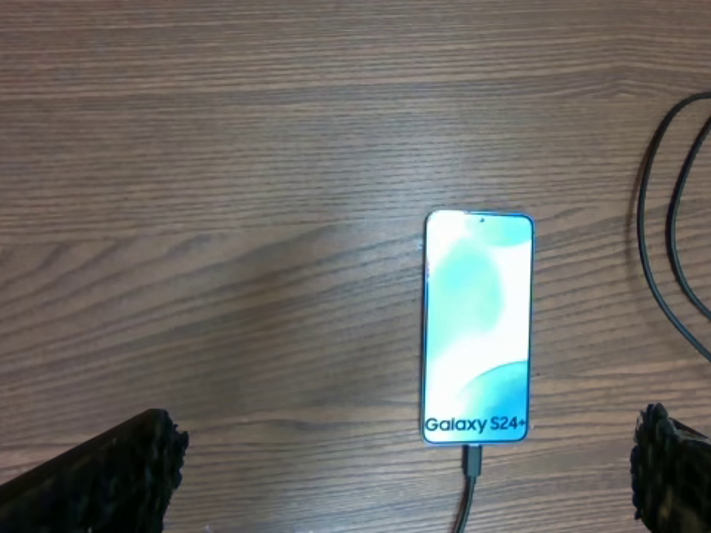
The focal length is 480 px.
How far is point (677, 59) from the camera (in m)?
0.359
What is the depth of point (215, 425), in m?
0.311
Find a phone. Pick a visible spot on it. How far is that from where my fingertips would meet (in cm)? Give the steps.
Where the fingertips would meet: pixel (408, 437), depth: about 9.5 cm
Phone: pixel (479, 243), depth: about 32.8 cm
Forward = object depth - fingertip depth = 32.8 - 9.5 = 23.3 cm
Right of the fingertips: about 4.6 cm
Down from the fingertips: about -5.0 cm
Straight-line distance = sqrt(forward^2 + right^2 + down^2) = sqrt(23.3^2 + 4.6^2 + (-5.0)^2) = 24.3 cm
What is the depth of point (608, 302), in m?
0.351
